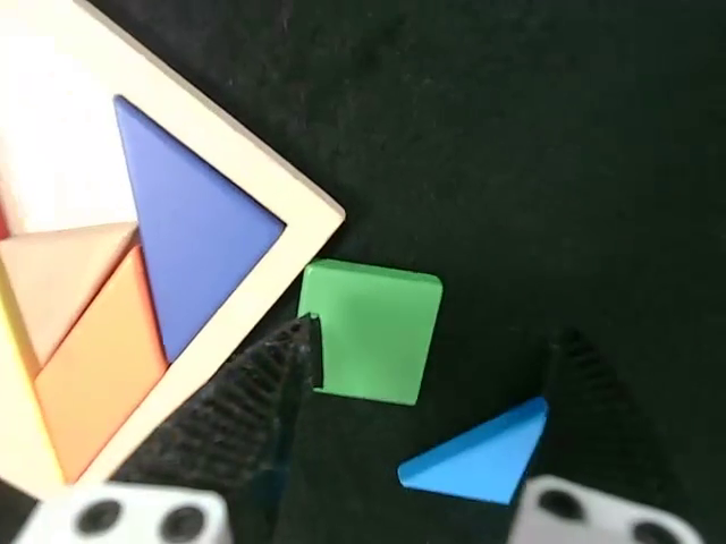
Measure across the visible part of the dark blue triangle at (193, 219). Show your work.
Actual span ≈ 3.1 cm
Edge pixels: (139, 230), (263, 206)
Apparent span = √((263 - 139)² + (230 - 206)²) = 126 px
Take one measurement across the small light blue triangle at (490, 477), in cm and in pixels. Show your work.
Actual span ≈ 2.6 cm
Edge pixels: (467, 431), (505, 505)
Apparent span = √((505 - 467)² + (505 - 431)²) = 83 px
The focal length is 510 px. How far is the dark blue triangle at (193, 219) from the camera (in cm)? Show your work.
Distance from the camera = focal length × actual span / apparent span = 510 × 3.1 / 126 = 12.5 cm
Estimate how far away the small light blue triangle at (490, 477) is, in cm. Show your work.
Distance from the camera = focal length × actual span / apparent span = 510 × 2.6 / 83 = 16.0 cm
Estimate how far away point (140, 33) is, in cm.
11.8
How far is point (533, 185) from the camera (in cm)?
13.3
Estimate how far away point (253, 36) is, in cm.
11.9
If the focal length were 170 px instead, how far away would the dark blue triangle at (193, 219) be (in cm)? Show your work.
Distance from the camera = focal length × actual span / apparent span = 170 × 3.1 / 126 = 4.2 cm
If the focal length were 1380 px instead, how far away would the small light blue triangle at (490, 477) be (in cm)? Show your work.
Distance from the camera = focal length × actual span / apparent span = 1380 × 2.6 / 83 = 43.2 cm
